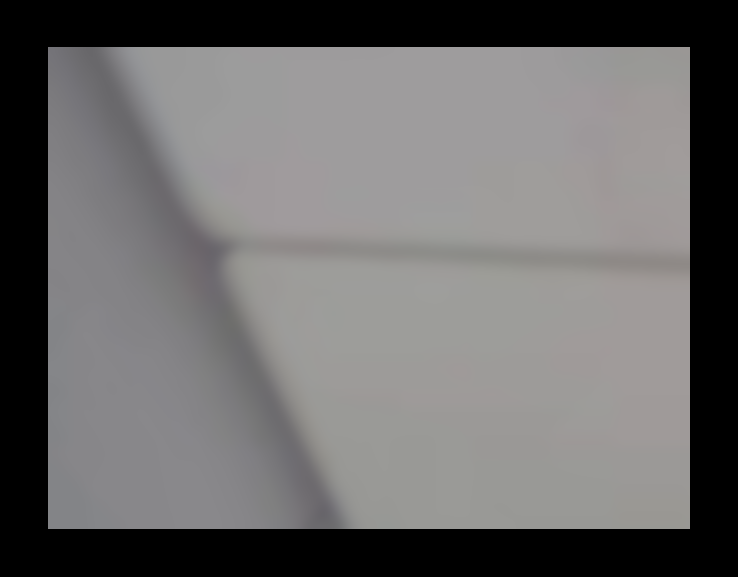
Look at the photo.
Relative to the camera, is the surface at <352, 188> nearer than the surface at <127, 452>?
yes
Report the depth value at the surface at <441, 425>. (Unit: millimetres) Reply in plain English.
By my estimate, the surface at <441, 425> is 702 millimeters from the camera.
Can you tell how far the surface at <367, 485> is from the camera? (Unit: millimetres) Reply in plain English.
The surface at <367, 485> has a depth from the camera of 819 millimeters.
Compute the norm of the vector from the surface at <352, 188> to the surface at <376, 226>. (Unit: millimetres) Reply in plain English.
The direct distance between the surface at <352, 188> and the surface at <376, 226> works out to 21 millimeters.
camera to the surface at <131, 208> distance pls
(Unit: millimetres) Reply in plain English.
In this image, the depth of the surface at <131, 208> is roughly 747 millimeters.
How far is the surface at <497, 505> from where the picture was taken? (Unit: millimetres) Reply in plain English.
Seen from the camera, the surface at <497, 505> lies at a depth of 704 millimeters.
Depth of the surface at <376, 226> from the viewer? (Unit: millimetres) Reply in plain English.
In this image, the depth of the surface at <376, 226> is roughly 640 millimeters.
